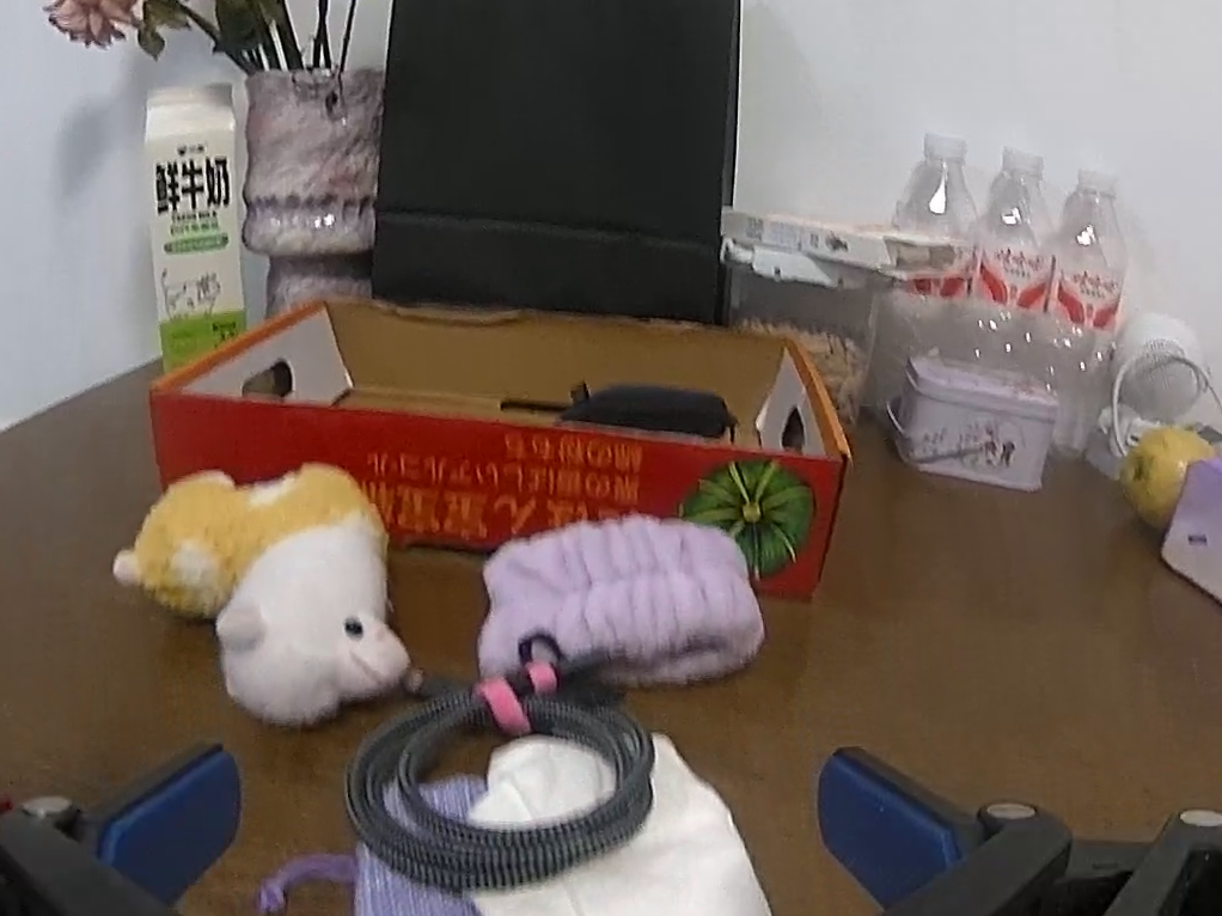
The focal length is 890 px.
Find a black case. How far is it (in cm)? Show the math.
Pixel: (658, 407)
Endpoints: (573, 399), (735, 417)
Size in pixels = √((735 − 573)² + (417 − 399)²) = 163 px
Real size ≈ 7.6 cm
Depth = focal length × real size / size in pixels = 890 × 7.6 / 163 = 41.5 cm
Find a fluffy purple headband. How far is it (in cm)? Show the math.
Pixel: (618, 594)
Endpoints: (488, 600), (757, 600)
Size in pixels = 757 − 488 = 269 px
Real size ≈ 9.8 cm
Depth = focal length × real size / size in pixels = 890 × 9.8 / 269 = 32.4 cm
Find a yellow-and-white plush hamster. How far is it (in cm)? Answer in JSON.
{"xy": [280, 585], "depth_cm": 29.2}
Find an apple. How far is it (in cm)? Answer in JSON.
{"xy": [1165, 469], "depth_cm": 45.5}
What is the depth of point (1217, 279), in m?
0.536
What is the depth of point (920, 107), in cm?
57.1
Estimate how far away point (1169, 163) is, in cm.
51.5
